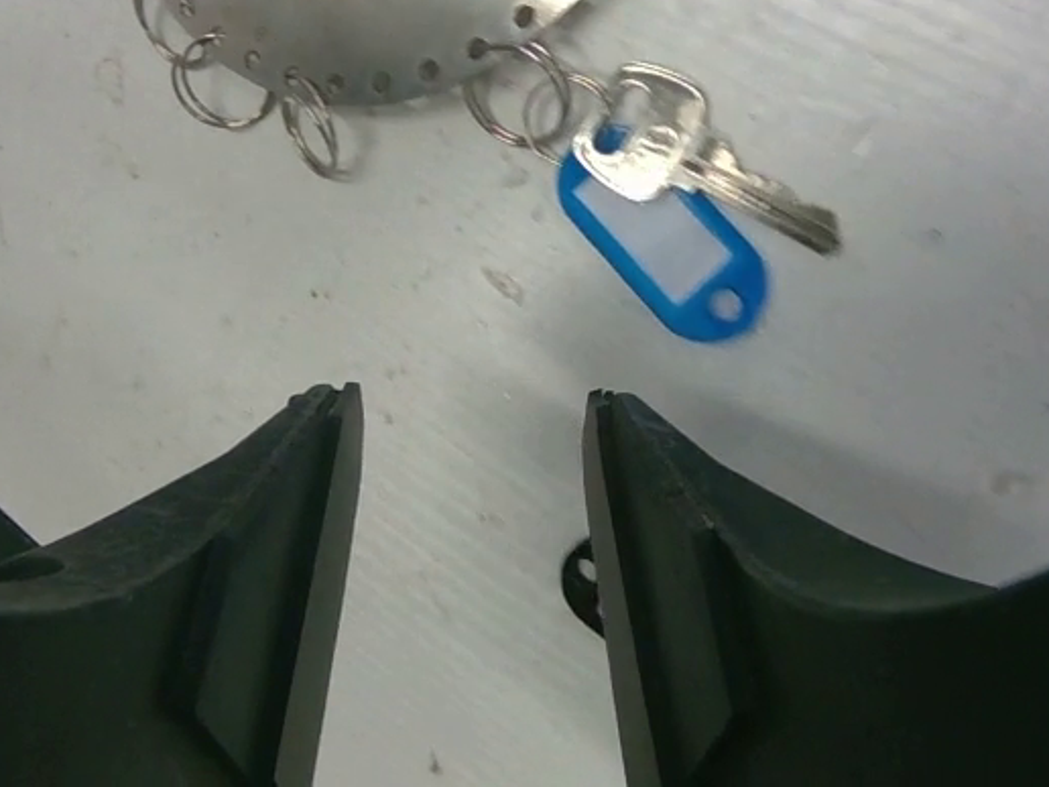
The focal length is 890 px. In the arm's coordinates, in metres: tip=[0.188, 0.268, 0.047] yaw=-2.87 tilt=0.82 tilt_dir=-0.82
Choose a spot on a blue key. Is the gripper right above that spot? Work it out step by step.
Blue key: at (669, 259)
Spot straight below the gripper: (562, 353)
Error right in the image ≈ 0.023 m
Error up in the image ≈ 0.023 m
Image right, in the arm's axes = (cos(yaw), sin(yaw)) = (cos(-2.87), sin(-2.87)) = (-0.963, -0.268)
Image up, in the arm's axes = (-sin(yaw), cos(yaw)) = (0.268, -0.963)
Move = error right × image right + error up × image up = 0.023 × (-0.963, -0.268) + 0.023 × (0.268, -0.963) = (-0.016, -0.028) m
Goal = tip + move = (0.188, 0.268) + (-0.016, -0.028) = (0.172, 0.240) m
Length of the move = √((-0.016)² + (-0.028)²) = 0.032 m
Lined up (within 0.02 m)? 0.032 ≥ 0.02, so no
